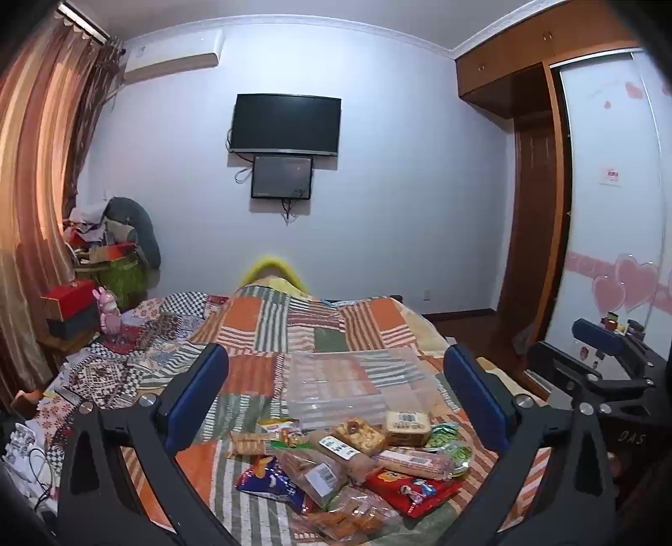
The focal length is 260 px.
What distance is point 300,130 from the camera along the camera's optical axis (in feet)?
5.01

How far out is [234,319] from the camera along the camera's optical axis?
2.690 feet

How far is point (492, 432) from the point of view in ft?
0.22

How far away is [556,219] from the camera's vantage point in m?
1.01

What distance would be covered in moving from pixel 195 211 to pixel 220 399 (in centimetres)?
153.6

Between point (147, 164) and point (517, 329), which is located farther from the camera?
point (517, 329)

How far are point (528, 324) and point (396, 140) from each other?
1.93 m

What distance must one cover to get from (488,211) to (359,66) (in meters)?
1.68

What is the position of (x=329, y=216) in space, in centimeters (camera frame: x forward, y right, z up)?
(178.4, -4.8, 38.5)

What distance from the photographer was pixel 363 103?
5.294 ft

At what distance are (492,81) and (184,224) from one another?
2.52m

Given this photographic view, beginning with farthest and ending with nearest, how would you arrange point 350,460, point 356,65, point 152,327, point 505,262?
point 505,262 > point 356,65 > point 152,327 > point 350,460

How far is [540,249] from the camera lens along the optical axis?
5.581 feet

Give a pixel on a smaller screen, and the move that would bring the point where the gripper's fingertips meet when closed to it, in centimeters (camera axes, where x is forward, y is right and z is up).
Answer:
(282,177), offset (144.5, -35.0, 64.5)

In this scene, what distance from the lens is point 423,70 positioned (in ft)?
5.26

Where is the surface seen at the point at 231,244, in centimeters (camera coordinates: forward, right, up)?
(168.7, -73.4, 19.3)

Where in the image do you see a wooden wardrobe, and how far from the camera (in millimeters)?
(542, 168), 1578 millimeters

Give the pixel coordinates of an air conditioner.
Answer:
(172, 63)

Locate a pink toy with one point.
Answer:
(109, 313)

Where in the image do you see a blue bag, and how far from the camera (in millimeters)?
(269, 483), 234 millimeters

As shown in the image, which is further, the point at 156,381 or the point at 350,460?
the point at 156,381

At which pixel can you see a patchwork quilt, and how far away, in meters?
(294, 328), 0.814 meters

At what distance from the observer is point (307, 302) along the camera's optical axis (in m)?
1.07
